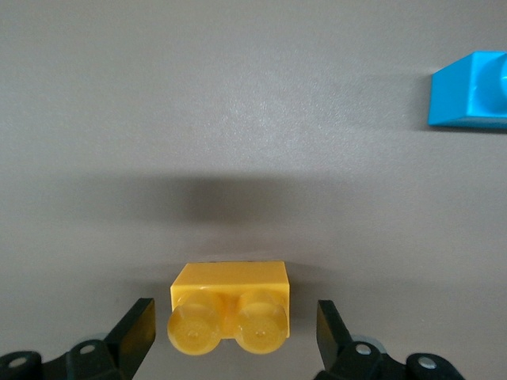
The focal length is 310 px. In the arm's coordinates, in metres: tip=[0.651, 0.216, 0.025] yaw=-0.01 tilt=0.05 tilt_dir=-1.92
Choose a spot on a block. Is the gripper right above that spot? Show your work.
Block: pixel (231, 300)
Where the gripper would land: (236, 309)
Gap right in the picture ≈ -0.001 m
Gap up in the picture ≈ 0.008 m
Picture right, in the arm's axes = (cos(yaw), sin(yaw)) = (cos(-0.01), sin(-0.01)) = (1.000, -0.010)
Picture up, in the arm's axes = (-sin(yaw), cos(yaw)) = (0.010, 1.000)
Move = gap right × picture right + gap up × picture up = -0.001 × (1.000, -0.010) + 0.008 × (0.010, 1.000) = (-0.001, 0.008) m
Goal = tip + move = (0.651, 0.216) + (-0.001, 0.008) = (0.650, 0.224) m
Length of the move = √((-0.001)² + 0.008²) = 0.008 m
Lined up (within 0.02 m)? 0.008 < 0.02, so yes
